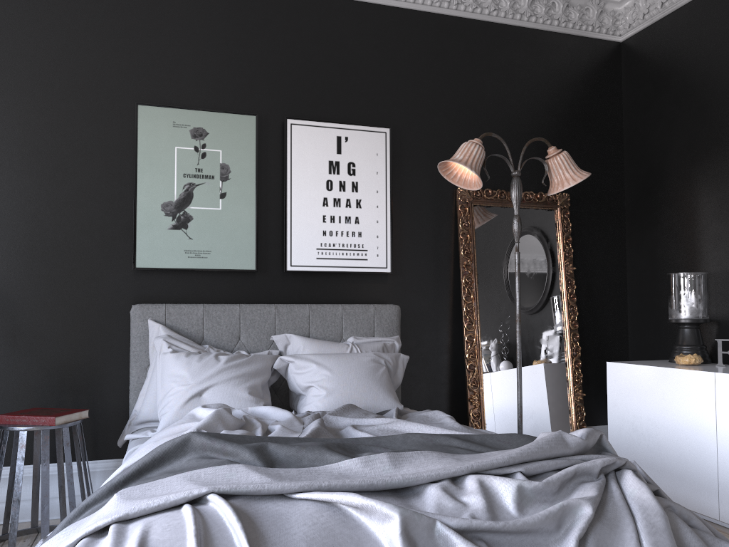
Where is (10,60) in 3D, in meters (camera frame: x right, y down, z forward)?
(-2.18, -1.39, 3.89)

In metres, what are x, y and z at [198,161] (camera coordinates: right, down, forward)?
(-1.10, -0.82, 4.16)

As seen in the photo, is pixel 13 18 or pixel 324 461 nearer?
pixel 324 461

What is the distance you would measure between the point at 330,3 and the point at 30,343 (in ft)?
10.1

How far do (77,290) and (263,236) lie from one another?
122 centimetres

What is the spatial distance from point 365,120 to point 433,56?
0.77 metres

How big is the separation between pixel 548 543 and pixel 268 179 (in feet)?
10.4

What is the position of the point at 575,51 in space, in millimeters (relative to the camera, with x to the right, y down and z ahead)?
(1738, -1930, 5196)

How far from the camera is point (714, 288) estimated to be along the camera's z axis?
442 cm

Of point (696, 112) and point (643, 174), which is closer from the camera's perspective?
point (696, 112)

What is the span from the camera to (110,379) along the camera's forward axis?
3982 mm

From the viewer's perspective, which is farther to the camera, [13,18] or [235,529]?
[13,18]

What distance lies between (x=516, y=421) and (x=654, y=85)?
2.85 metres

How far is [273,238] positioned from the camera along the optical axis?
4345 millimetres

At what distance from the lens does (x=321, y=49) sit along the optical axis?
4516 millimetres

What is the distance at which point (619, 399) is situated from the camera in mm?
4375

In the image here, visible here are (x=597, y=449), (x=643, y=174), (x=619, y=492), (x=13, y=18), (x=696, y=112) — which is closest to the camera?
(x=619, y=492)

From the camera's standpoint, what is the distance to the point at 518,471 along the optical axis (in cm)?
213

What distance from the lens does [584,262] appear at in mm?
5127

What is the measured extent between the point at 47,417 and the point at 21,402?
791 mm

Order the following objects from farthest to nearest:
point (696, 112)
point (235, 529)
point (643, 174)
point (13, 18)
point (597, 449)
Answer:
point (643, 174) > point (696, 112) > point (13, 18) > point (597, 449) > point (235, 529)

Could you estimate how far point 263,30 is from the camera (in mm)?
4392

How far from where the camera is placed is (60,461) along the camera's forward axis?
3.56m
